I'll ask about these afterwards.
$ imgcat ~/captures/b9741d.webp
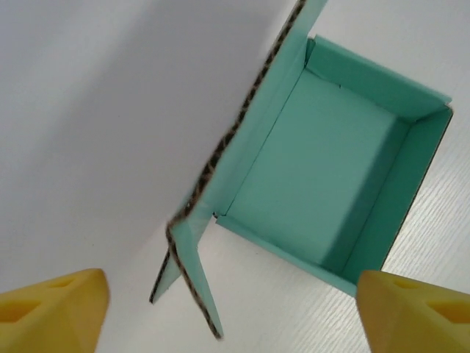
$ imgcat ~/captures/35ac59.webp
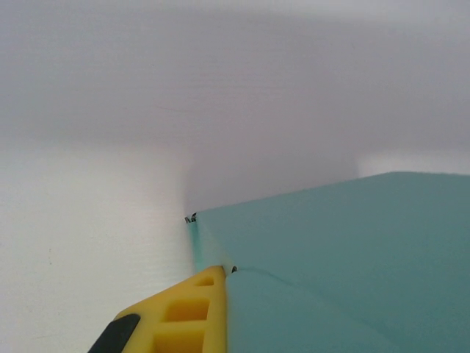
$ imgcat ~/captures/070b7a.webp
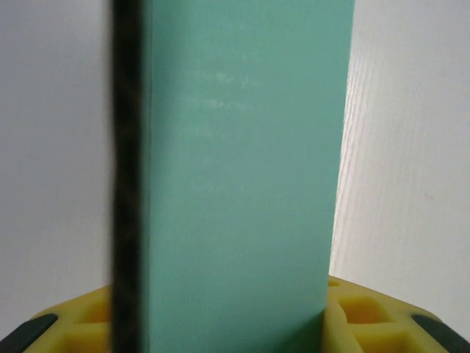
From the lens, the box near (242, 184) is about 6 centimeters away.
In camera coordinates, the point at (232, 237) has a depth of 6 centimeters.
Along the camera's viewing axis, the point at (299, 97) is 6 centimeters out.
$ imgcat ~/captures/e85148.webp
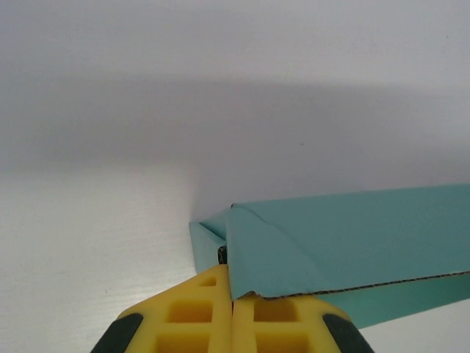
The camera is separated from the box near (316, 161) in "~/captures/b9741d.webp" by 24 centimeters.
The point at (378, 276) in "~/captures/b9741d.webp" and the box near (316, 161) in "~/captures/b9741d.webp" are 16 centimeters apart.
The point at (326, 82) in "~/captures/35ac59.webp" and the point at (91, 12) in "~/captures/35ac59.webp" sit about 19 centimeters from each other.
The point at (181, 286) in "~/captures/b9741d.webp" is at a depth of 22 centimeters.
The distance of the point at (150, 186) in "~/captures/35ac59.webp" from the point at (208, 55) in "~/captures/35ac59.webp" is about 11 centimeters.
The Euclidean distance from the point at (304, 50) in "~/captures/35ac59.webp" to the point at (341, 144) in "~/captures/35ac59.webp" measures 9 centimeters.
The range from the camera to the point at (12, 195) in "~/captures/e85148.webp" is 16 centimeters.
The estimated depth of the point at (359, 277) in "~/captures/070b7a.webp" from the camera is 21 centimeters.
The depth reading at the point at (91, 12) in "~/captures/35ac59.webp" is 20 centimeters.
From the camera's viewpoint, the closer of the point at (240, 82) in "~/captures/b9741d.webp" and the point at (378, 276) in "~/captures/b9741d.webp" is the point at (378, 276) in "~/captures/b9741d.webp".
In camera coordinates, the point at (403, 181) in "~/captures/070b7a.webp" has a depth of 22 centimeters.
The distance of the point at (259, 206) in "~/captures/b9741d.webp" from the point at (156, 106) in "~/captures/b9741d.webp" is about 12 centimeters.
